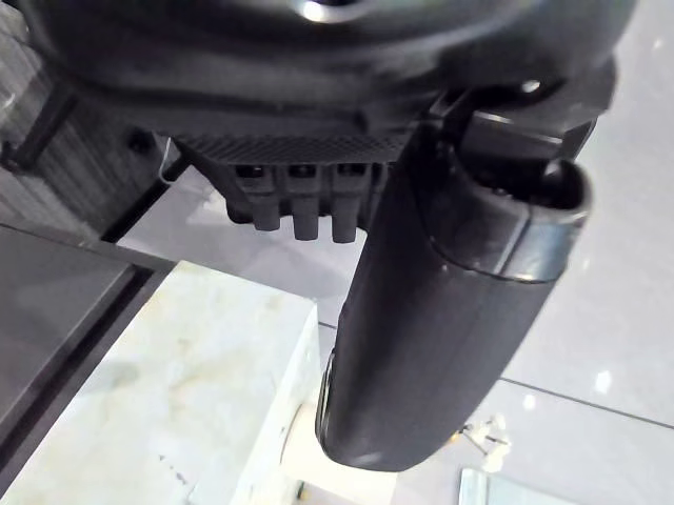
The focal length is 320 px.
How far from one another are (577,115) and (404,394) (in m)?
0.056

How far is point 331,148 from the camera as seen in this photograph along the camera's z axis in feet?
0.226

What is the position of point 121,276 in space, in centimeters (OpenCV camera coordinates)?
(-23.7, 0.9, 32.9)

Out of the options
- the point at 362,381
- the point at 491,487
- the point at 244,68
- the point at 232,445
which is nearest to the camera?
the point at 244,68

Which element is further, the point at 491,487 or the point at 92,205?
the point at 92,205

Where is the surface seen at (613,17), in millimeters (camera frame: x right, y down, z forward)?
(32, -31, 38)

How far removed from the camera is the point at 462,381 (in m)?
0.061

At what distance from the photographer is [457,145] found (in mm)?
50

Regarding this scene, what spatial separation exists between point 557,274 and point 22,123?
1.041 meters

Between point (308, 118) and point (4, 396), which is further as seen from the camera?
point (4, 396)

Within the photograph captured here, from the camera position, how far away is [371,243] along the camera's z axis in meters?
0.062

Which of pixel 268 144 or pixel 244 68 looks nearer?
pixel 244 68

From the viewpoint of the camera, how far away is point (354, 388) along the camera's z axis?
2.76 inches

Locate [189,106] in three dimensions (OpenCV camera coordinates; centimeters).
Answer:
(-2.5, -2.5, 5.0)

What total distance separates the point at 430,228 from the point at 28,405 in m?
0.354

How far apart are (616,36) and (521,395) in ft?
2.822

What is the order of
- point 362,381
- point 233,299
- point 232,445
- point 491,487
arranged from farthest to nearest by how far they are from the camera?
point 491,487, point 233,299, point 232,445, point 362,381

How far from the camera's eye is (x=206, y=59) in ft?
0.143

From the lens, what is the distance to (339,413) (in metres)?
0.076

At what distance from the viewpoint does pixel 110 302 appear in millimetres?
310

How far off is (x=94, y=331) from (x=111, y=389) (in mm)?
65

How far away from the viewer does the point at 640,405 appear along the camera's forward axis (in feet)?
2.484

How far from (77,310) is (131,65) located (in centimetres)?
35.2
